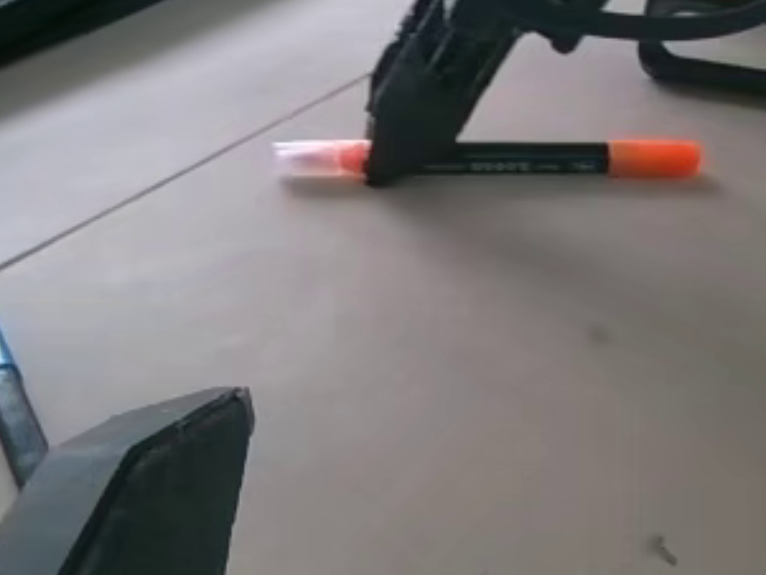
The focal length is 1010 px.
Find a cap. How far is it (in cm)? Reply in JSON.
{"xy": [634, 159], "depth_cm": 33.0}
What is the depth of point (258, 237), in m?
0.299
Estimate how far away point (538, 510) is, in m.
0.217
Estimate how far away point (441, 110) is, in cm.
31.1
